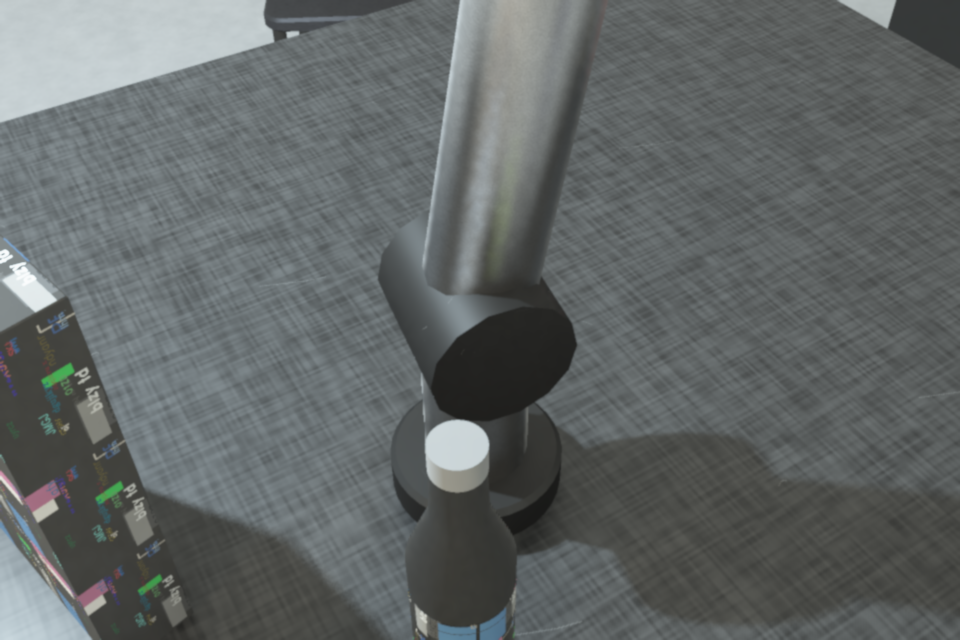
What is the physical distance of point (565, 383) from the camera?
820mm

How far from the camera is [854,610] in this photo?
2.223 feet

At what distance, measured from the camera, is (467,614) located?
1.765 feet

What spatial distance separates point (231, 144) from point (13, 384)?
61.4 centimetres

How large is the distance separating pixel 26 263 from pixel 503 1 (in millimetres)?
257

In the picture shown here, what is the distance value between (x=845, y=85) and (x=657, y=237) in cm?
34.6

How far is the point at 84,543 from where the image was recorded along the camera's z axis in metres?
0.568

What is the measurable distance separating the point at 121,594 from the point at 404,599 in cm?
18.0

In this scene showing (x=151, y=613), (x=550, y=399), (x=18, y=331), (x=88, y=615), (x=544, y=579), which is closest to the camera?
(x=18, y=331)

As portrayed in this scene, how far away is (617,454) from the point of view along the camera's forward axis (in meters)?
0.770

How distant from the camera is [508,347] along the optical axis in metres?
0.596

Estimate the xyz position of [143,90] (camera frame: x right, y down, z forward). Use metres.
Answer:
(-0.368, -0.251, 1.127)

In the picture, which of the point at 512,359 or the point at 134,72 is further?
the point at 134,72

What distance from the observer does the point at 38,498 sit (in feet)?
1.725

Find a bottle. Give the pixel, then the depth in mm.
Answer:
(460, 545), 514 mm

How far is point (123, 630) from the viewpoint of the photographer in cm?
63.3

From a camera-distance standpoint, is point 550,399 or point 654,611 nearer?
point 654,611

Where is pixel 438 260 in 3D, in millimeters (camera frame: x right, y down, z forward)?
(-24, -34, 586)
